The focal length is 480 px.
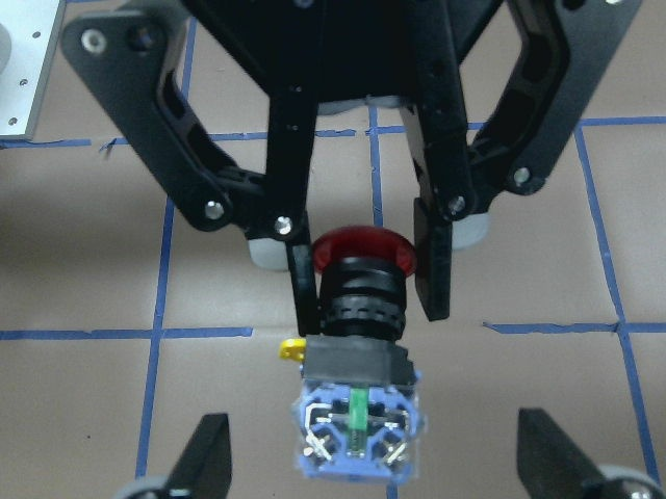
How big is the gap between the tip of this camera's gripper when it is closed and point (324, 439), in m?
0.021

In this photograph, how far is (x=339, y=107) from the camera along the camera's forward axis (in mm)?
151

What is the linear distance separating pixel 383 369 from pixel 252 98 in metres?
0.516

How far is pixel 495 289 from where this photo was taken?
0.508 m

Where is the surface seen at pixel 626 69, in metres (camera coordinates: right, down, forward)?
(0.362, -0.224, 0.596)

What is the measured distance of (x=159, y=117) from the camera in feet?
0.453

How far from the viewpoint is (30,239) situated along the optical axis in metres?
0.560

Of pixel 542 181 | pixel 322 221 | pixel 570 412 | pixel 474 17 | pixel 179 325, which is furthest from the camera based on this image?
pixel 322 221

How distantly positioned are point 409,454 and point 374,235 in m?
0.081

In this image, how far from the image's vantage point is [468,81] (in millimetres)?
604

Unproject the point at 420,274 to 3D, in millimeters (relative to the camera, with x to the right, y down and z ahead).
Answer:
(34, 10, 194)

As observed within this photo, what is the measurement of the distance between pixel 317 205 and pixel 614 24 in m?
0.432

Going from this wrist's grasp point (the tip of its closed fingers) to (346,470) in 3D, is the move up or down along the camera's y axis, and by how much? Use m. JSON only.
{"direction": "down", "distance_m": 0.019}

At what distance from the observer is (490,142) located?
0.169 meters

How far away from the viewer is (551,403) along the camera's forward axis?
465 millimetres

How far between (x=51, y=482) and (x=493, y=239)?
0.510 m

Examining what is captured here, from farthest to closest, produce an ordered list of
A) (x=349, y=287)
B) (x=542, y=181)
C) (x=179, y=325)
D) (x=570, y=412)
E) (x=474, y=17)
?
(x=179, y=325) > (x=570, y=412) > (x=349, y=287) > (x=542, y=181) > (x=474, y=17)

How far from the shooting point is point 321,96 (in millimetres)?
146

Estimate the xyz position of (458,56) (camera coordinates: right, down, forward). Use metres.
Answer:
(0.036, -0.056, 0.140)

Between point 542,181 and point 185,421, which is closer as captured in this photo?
point 542,181

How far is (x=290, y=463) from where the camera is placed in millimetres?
460

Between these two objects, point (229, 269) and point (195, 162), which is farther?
point (229, 269)

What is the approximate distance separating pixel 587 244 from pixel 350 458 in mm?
448

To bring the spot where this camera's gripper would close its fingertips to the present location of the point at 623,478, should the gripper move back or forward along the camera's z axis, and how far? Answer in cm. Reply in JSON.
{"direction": "back", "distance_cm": 5.4}

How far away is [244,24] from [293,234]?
0.219 ft

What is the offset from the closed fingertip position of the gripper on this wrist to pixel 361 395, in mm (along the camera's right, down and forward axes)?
(-3, -7, 8)

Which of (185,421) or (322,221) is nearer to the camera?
(185,421)
